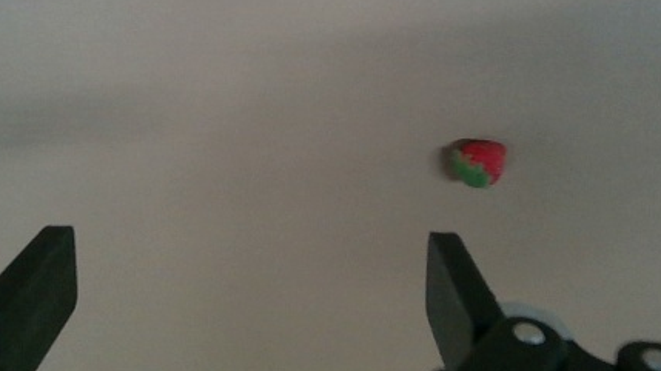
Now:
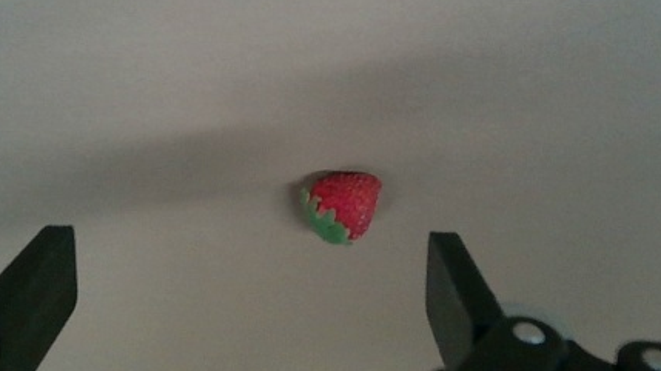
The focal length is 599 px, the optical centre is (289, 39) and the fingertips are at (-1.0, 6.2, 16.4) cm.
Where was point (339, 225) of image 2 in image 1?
[485, 173]
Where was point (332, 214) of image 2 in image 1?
[480, 166]
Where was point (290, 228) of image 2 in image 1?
[439, 178]
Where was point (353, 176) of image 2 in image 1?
[485, 143]
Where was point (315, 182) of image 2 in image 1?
[461, 145]
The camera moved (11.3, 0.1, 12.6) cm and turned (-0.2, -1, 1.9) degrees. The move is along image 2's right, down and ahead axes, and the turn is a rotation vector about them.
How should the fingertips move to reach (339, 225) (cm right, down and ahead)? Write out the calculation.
Same point in image 1: (485, 173)
Lens distortion: small
Corrected for the turn = (485, 173) rotated by (0.2, 1, -1.9) degrees = (501, 165)
Parallax in x = 501 - 339 = 162 px
Pixels from centre = 501 - 289 = 212 px
Depth = (focal length * move right - pixels from centre * move ahead) / parallax = (599 * 11.3 - 212 * 12.6) / 162 = (6768.7 - 2671.2) / 162 = 4097.5 / 162 = 25.3 cm
Right of the camera = (x - centre x) * depth / focal length = (339 - 289) * 25.3 / 599 = 2.1 cm
Down from the camera = (y - centre y) * depth / focal length = (225 - 39) * 25.3 / 599 = 7.9 cm
From the fingertips = (right, down, depth) - fingertips = (2.1, 7.9, 25.3) - (-1.0, 6.2, 16.4) = (3.1, 1.7, 8.9) cm
Between the fingers? no
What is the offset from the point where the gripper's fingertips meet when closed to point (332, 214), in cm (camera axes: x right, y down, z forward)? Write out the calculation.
Same point in image 1: (480, 166)
Lens distortion: small
Corrected for the turn = (480, 166) rotated by (0.2, 1, -1.9) degrees = (496, 158)
Parallax in x = 496 - 332 = 164 px
Pixels from centre = 496 - 289 = 207 px
Depth = (focal length * move right - pixels from centre * move ahead) / parallax = (599 * 11.3 - 207 * 12.6) / 164 = (6768.7 - 2608.2) / 164 = 4160.5 / 164 = 25.4 cm
Right of the camera = (x - centre x) * depth / focal length = (332 - 289) * 25.4 / 599 = 1.8 cm
Down from the camera = (y - centre y) * depth / focal length = (214 - 39) * 25.4 / 599 = 7.4 cm
From the fingertips = (right, down, depth) - fingertips = (1.8, 7.4, 25.4) - (-1.0, 6.2, 16.4) = (2.8, 1.2, 9.0) cm
Between the fingers? no
